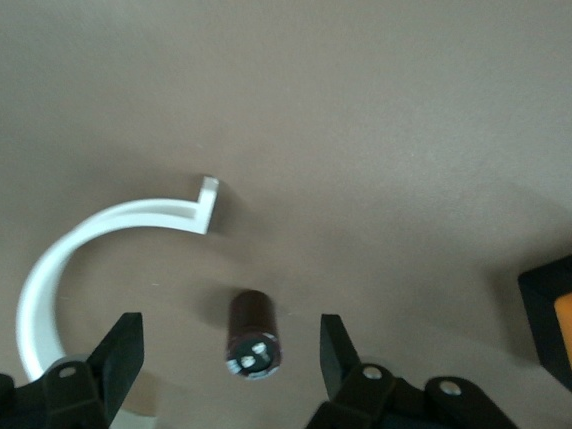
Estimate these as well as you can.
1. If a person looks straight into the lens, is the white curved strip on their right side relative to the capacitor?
Yes.
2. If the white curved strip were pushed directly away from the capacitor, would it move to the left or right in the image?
Left.
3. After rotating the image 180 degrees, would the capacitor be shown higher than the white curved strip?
Yes.
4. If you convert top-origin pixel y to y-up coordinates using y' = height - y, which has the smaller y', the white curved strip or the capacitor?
The capacitor.
